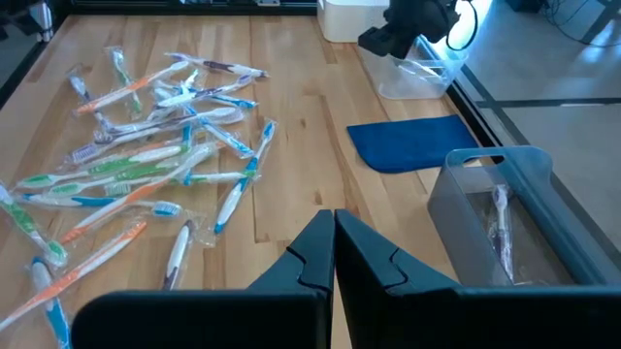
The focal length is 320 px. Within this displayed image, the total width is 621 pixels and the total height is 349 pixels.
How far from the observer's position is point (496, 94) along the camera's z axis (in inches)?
80.73

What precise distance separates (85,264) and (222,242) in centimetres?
13.7

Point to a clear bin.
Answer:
[417, 75]

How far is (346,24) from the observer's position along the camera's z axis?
2.055 ft

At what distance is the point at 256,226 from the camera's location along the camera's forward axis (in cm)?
37.4

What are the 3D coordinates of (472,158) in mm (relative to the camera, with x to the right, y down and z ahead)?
(196, -15, 378)

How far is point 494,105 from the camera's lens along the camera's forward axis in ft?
6.492

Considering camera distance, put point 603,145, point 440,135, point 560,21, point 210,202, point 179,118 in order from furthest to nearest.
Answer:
point 560,21, point 603,145, point 440,135, point 179,118, point 210,202

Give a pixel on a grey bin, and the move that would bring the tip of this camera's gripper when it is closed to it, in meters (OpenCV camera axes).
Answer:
(505,209), offset (0.242, 0.031, 0.294)

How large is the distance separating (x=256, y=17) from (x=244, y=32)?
0.073m

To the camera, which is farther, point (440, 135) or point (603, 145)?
point (603, 145)

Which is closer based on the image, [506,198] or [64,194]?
[64,194]

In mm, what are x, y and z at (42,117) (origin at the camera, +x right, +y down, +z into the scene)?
(-389, -78, 456)

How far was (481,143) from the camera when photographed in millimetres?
492

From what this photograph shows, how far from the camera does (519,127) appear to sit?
6.095ft

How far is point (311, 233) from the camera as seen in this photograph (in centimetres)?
8.5

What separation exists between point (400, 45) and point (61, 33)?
0.638 metres

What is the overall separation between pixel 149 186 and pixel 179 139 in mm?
80

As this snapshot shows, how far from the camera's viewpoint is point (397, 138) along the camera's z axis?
0.486m
